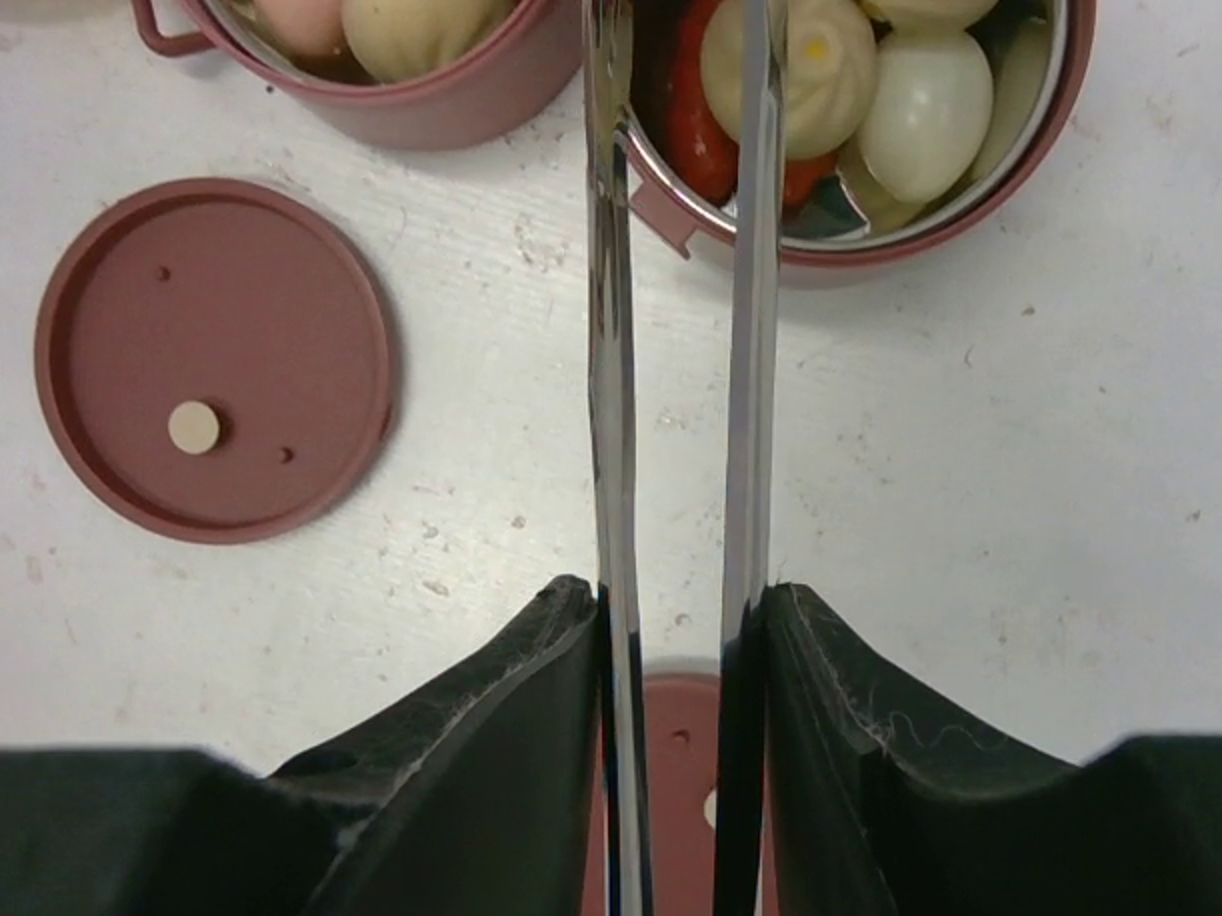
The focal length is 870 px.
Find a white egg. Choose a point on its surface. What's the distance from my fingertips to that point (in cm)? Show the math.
Where the fingertips would meet: pixel (677, 585), depth ~ 14.9 cm
White egg: pixel (929, 115), depth ~ 28.8 cm
Forward = object depth - fingertip depth = 28.8 - 14.9 = 13.9 cm
Right of the fingertips ~ 8.1 cm
Down from the fingertips ~ -13.9 cm
Total distance = sqrt(forward**2 + right**2 + down**2) = sqrt(13.9**2 + 8.1**2 + (-13.9)**2) = 21.3 cm
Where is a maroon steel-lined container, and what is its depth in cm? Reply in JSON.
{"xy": [445, 111], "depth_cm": 30.1}
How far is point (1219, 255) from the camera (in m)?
0.34
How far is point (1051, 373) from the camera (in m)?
0.34
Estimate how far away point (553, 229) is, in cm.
34.5
